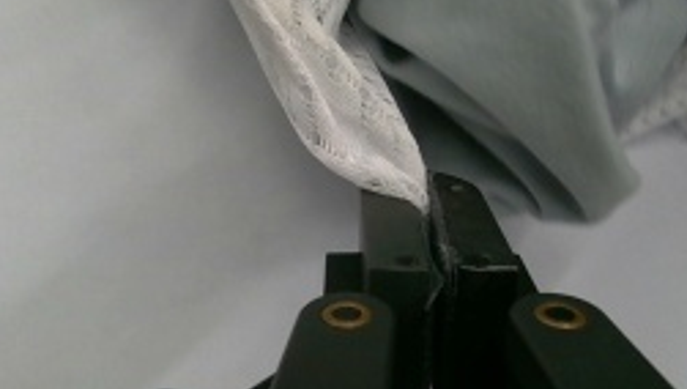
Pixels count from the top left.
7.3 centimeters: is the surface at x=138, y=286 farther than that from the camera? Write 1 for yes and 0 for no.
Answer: 1
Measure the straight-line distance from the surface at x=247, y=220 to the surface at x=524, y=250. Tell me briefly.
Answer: approx 8.2 centimeters
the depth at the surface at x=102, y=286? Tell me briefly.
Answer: 14.0 centimeters from the camera.
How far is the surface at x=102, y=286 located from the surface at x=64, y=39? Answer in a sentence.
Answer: I get 7.0 centimeters.
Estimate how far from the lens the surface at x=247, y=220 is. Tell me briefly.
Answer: Around 15.6 centimeters.
